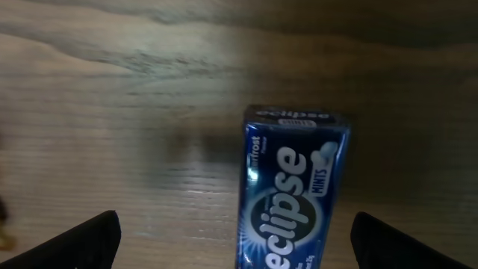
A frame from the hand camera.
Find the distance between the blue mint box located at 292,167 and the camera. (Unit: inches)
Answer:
Maybe 3.5 inches.
